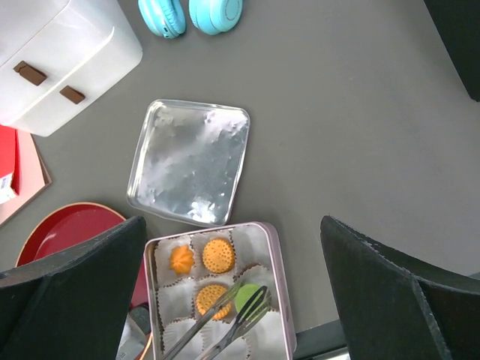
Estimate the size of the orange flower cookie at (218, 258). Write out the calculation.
Physical span ~ 4.9 cm
Endpoints: (218, 238), (218, 273)
Span in the image = 273 - 238 = 35 px
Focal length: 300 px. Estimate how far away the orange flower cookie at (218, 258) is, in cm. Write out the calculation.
Depth = focal length * physical span / span in the image = 300 * 4.9 / 35 = 42.0 cm
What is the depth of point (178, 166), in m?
0.474
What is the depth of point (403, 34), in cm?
39.5
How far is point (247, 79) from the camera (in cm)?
45.8
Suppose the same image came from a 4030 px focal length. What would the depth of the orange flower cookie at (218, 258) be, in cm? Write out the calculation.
Depth = focal length * physical span / span in the image = 4030 * 4.9 / 35 = 564.2 cm
